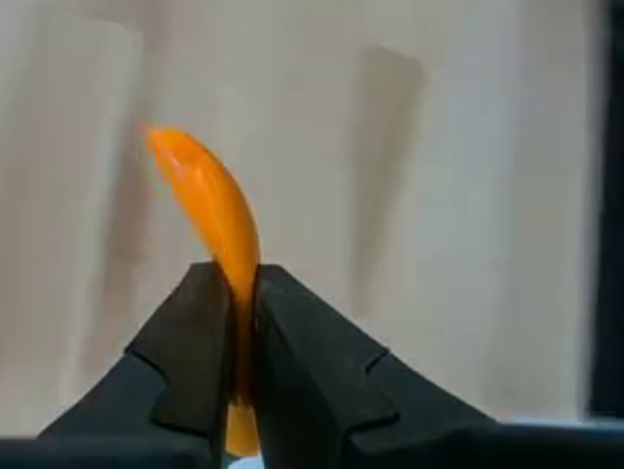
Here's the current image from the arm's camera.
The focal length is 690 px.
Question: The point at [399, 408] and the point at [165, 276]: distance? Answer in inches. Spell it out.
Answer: Seven inches.

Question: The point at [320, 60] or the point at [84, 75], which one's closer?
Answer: The point at [84, 75].

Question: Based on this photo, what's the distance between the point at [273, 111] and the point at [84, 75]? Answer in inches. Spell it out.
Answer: Three inches.

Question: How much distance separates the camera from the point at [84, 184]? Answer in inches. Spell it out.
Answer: Nine inches.

